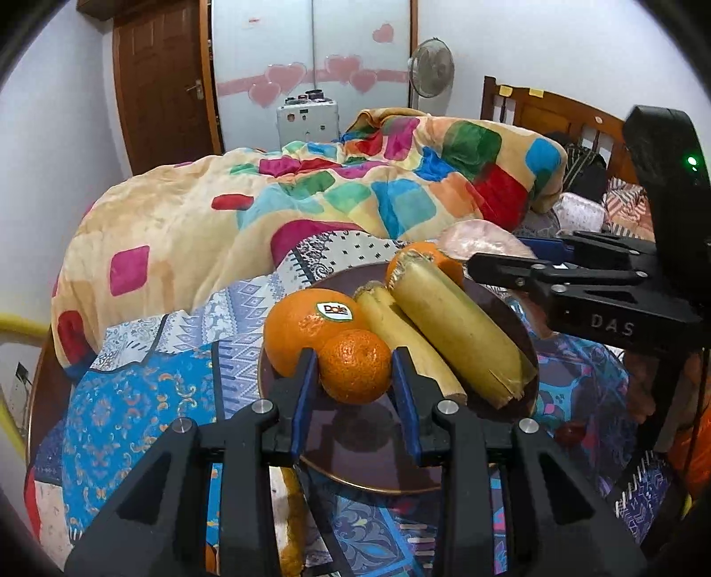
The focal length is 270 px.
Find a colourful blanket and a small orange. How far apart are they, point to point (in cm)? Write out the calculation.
Colourful blanket: at (171, 235), depth ~ 37.7 cm
Small orange: at (354, 361), depth ~ 11.2 cm
Difference across the image ~ 33.0 cm
Depth difference = 37.7 - 11.2 = 26.5 cm
Straight-line distance = sqrt(difference across the image**2 + depth difference**2) = sqrt(33.0**2 + 26.5**2) = 42.3 cm
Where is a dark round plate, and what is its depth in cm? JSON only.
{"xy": [356, 445], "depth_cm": 13.8}
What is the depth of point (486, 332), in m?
0.14
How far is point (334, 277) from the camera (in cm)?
24.0
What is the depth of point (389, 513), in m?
0.11
